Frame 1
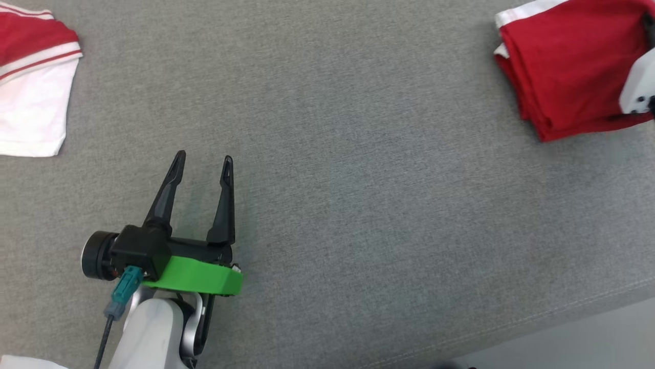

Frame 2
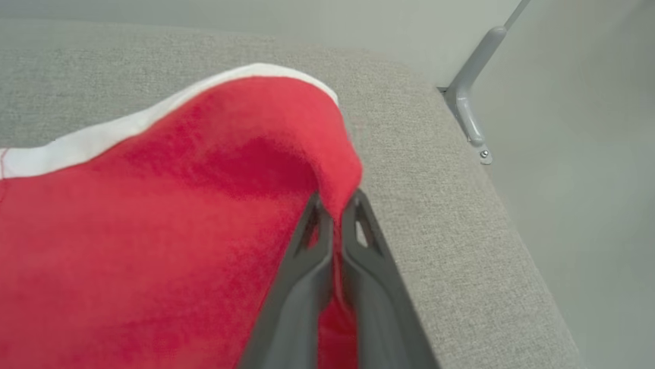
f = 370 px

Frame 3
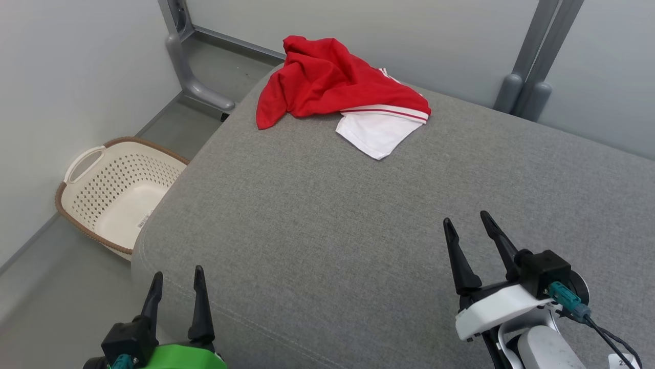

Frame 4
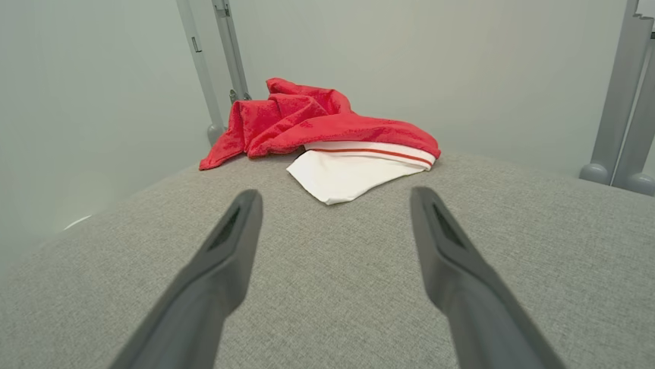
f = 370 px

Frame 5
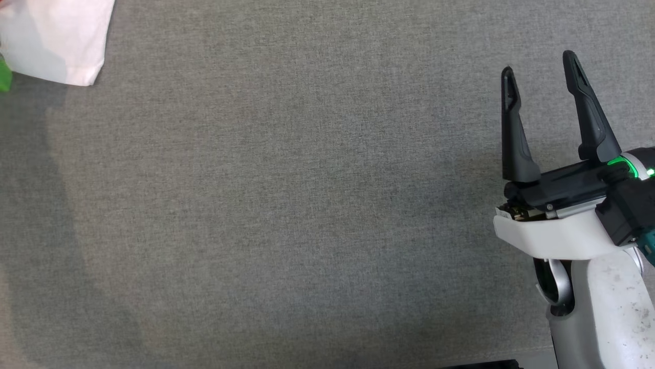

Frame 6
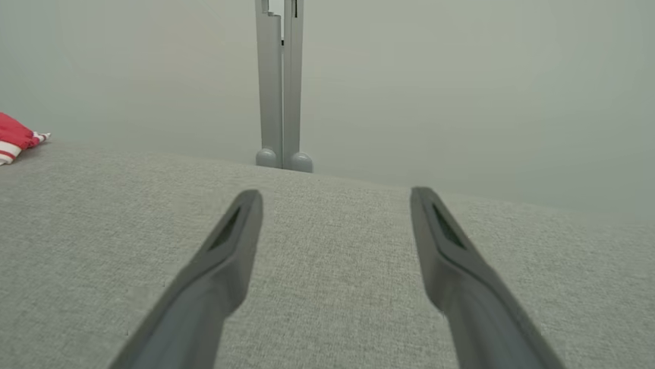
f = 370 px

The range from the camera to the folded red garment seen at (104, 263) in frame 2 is 5 in.
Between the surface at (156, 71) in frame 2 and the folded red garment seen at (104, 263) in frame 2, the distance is 6 in.
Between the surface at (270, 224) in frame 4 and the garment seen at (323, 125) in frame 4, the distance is 6 in.
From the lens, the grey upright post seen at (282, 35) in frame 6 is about 23 in away.
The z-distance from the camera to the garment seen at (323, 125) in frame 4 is 17 in.
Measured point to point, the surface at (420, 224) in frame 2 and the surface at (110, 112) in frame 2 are 8 in apart.
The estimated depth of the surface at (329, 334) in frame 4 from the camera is 9 in.
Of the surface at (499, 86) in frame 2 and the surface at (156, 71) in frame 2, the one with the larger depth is the surface at (499, 86) in frame 2.
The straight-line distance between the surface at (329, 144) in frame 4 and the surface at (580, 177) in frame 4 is 18 in.
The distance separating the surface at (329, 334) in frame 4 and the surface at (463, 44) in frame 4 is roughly 24 in.
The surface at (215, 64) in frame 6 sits 24 in from the camera.
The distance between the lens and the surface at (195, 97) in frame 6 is 26 in.
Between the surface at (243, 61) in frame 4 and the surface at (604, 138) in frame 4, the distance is 38 in.
